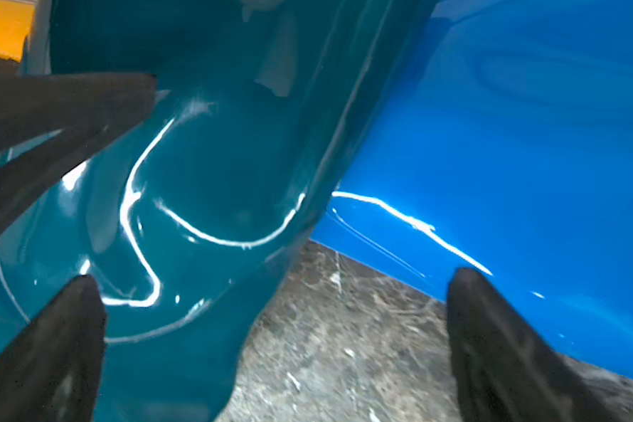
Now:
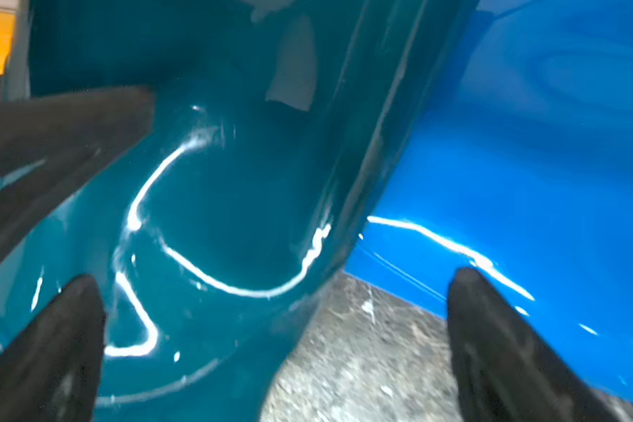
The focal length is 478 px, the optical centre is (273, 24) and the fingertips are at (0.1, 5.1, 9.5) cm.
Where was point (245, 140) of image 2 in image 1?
[235, 115]
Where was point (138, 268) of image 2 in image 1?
[140, 225]
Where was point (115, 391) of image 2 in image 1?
[119, 333]
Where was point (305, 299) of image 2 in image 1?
[282, 250]
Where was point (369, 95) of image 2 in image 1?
[339, 84]
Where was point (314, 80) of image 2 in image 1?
[295, 68]
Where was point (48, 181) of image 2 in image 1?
[62, 150]
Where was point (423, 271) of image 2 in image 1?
[384, 237]
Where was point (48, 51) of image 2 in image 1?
[66, 36]
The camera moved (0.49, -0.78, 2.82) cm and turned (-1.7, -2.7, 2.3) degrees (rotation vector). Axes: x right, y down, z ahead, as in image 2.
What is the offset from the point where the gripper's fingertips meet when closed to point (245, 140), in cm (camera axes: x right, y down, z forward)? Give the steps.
Same point in image 1: (235, 115)
Lens distortion: small
With the camera's turn undone = (235, 115) rotated by (1.7, 2.7, -2.3) degrees = (261, 101)
Parallax in y = 101 - 140 = -39 px
Pixels from centre = 101 - 24 = 77 px
Depth = (focal length * move down - pixels from centre * move ahead) / parallax = (478 * (-0.78) - 77 * 2.82) / (-39) = (-372.84 - 217.14) / (-39) = -589.98 / (-39) = 15.1 cm
Right of the camera ~ -0.9 cm
Down from the camera ~ 3.4 cm
From the fingertips = (right, down, depth) - fingertips = (-0.9, 3.4, 15.1) - (0.1, 5.1, 9.5) = (-1.0, -1.7, 5.6) cm
Would closing now pinch that exact spot? no
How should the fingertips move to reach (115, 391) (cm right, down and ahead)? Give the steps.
Same point in image 1: (119, 333)
Lens distortion: small
With the camera's turn undone = (119, 333) rotated by (1.7, 2.7, -2.3) degrees = (158, 315)
Parallax in y = 315 - 391 = -76 px
Pixels from centre = 315 - 24 = 291 px
Depth = (focal length * move down - pixels from centre * move ahead) / parallax = (478 * (-0.78) - 291 * 2.82) / (-76) = (-372.84 - 820.62) / (-76) = -1193.46 / (-76) = 15.7 cm
Right of the camera ~ -5.2 cm
Down from the camera ~ 11.2 cm
From the fingertips = (right, down, depth) - fingertips = (-5.2, 11.2, 15.7) - (0.1, 5.1, 9.5) = (-5.3, 6.1, 6.2) cm
Would closing now pinch that exact spot? no
